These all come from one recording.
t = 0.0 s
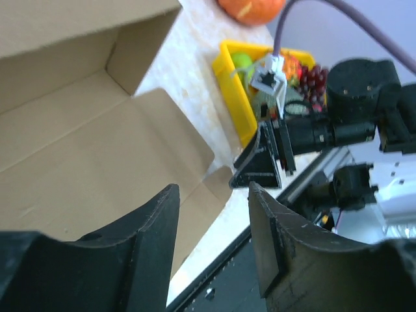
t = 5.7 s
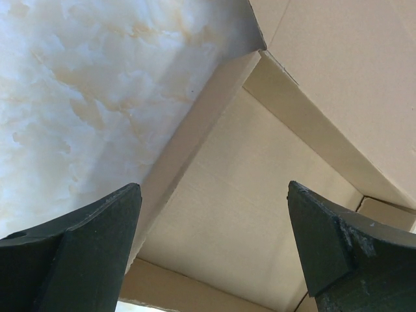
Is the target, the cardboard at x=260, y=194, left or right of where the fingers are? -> right
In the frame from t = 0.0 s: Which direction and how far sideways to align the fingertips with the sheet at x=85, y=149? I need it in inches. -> left by 6.8 inches
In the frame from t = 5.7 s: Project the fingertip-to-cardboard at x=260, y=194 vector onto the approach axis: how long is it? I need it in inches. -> 2.2 inches
